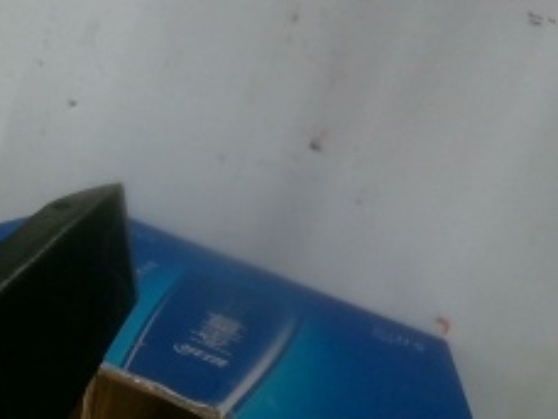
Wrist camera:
1. depth from camera for the carton located at (309,366)
roughly 0.236 m
2. Guess how far the surface at (192,116) is from the lens.
roughly 0.328 m
3. What's the depth of the surface at (104,42) in this frame?
roughly 0.329 m
4. Distance of the surface at (20,101) from camera < 0.22 m?
nope
5. The surface at (527,214) is less than 0.45 m from camera, true?
yep
6. Please determine how far apart the carton located at (309,366) and the surface at (104,42) are.
roughly 0.229 m
